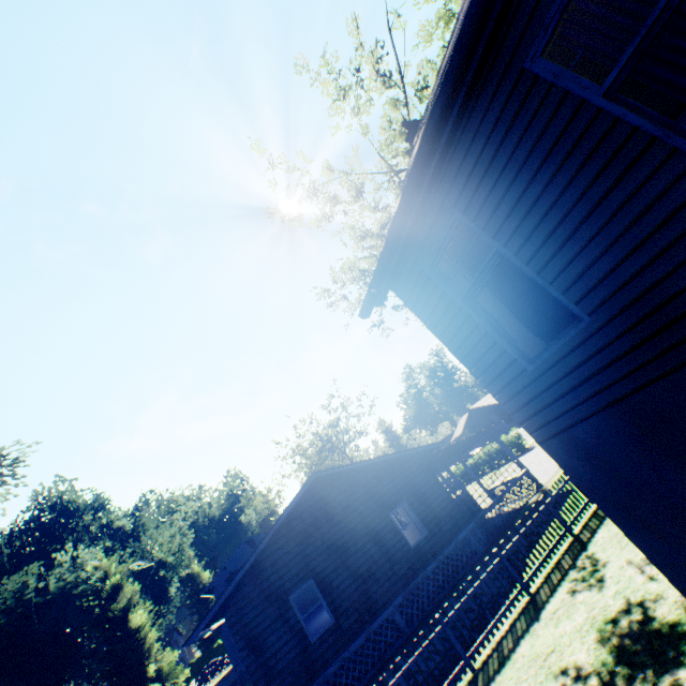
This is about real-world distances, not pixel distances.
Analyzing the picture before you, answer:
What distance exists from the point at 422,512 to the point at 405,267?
13.5 m

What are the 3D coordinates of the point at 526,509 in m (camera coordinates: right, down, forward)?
(8.47, 7.68, 15.80)

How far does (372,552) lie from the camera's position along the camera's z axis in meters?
14.0

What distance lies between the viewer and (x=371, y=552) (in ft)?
46.0

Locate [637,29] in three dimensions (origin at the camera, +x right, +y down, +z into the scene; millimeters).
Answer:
(2414, -2573, 2814)

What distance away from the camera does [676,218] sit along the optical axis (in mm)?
2775

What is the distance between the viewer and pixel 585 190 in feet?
10.5

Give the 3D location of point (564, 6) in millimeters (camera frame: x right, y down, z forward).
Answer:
(1829, -2776, 2834)

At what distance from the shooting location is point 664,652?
17.4 ft

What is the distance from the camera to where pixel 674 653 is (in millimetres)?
5176

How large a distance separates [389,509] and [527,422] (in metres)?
12.2

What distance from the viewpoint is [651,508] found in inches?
150

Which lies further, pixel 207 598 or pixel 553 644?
pixel 207 598

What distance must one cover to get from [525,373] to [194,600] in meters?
78.9

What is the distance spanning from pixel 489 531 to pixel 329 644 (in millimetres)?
8160

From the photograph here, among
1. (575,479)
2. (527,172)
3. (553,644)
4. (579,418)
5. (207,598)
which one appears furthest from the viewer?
(207,598)

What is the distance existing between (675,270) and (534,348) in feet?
8.94

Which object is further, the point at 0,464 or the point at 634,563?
the point at 0,464

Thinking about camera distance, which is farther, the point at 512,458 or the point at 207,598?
the point at 207,598

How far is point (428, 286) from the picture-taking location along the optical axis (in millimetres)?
5223

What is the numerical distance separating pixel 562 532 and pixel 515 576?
2321 mm

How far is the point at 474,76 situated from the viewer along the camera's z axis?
3.47 meters

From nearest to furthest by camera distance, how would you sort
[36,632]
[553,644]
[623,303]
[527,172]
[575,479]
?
[623,303] < [527,172] < [575,479] < [553,644] < [36,632]
